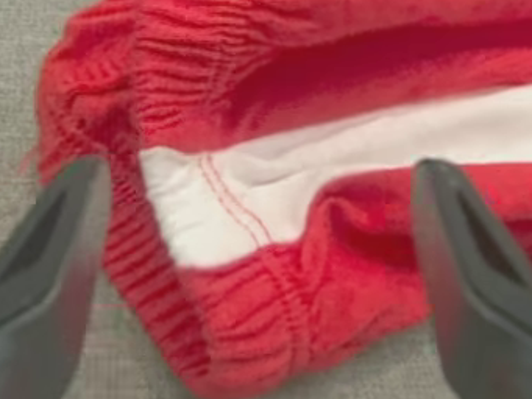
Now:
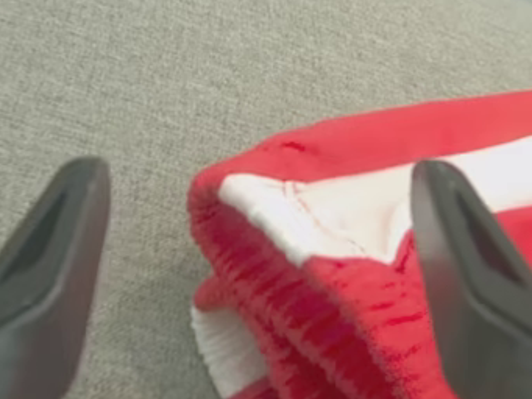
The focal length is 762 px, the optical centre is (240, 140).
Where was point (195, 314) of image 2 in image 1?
hidden
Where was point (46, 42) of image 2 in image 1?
out of view
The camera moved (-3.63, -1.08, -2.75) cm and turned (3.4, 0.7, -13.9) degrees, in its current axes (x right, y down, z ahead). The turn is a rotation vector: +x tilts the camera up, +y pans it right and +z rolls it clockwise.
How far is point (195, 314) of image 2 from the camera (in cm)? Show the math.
Match in image 1: hidden, so can't triangulate
Depth ≈ 17.0 cm
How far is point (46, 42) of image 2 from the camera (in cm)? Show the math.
Match in image 1: out of view, so can't triangulate
Depth ≈ 21.5 cm
